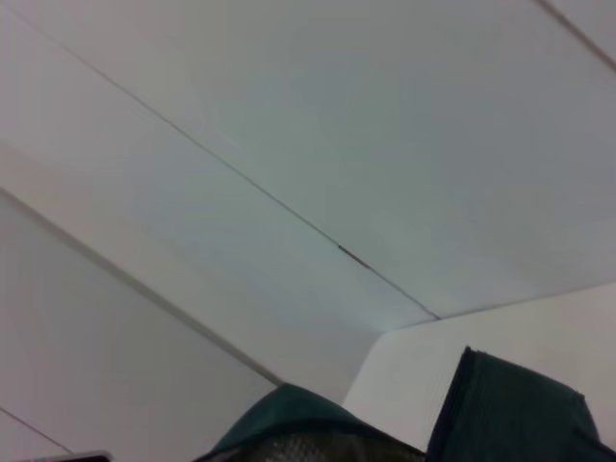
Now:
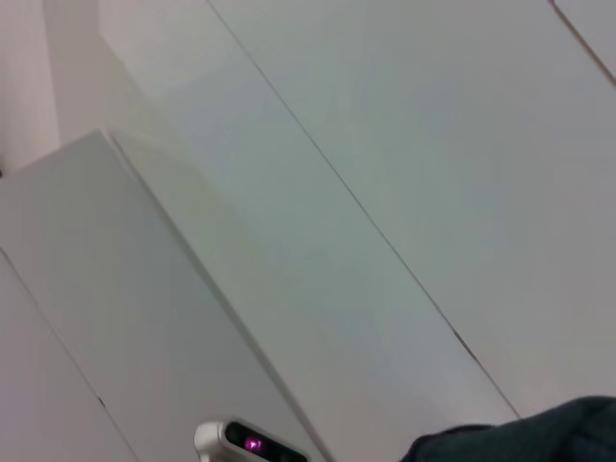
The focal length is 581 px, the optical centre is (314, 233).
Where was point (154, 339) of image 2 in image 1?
[38, 329]
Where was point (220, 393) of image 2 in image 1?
[135, 356]
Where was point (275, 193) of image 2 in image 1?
[90, 144]
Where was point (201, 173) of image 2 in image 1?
[1, 139]
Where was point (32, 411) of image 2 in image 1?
out of view
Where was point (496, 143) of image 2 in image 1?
[309, 29]
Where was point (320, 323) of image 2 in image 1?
[206, 266]
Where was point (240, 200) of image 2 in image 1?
[58, 160]
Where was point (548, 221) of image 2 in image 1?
[401, 112]
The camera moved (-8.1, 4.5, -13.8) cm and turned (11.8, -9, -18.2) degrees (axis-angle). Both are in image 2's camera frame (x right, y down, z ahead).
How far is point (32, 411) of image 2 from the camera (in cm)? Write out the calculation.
Match in image 1: out of view, so can't triangulate
Depth by eye ≈ 138.1 cm
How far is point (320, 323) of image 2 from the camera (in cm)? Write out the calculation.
Match in image 1: (206, 266)
Lens distortion: small
With the camera's turn undone = (206, 266) rotated by (-11.8, 9, 18.2) degrees = (272, 364)
Parallax in x = 272 - 320 = -48 px
Pixels from centre = 272 - 314 = -42 px
Depth = (focal length · move right - pixels from centre · move ahead) / parallax = (581 · (-8.1) - (-42) · (-13.8)) / (-48) = (-4706.1 - 579.6) / (-48) = -5285.7 / (-48) = 110.1 cm
